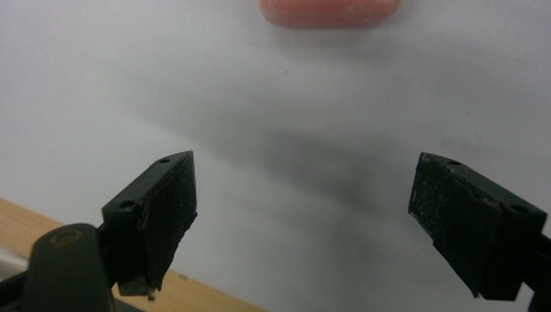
Question: Where along the depth axis is point (455, 285), counting from the camera? [meters]
Answer: 0.133

Question: I need to know which of point (21, 264) and point (200, 98) is farther from the camera.
Answer: point (21, 264)

Question: Which of point (319, 299) and point (487, 226) is at the greater distance from the camera?
Answer: point (319, 299)

Question: What's the camera's distance to point (500, 225)? [meters]
Answer: 0.062

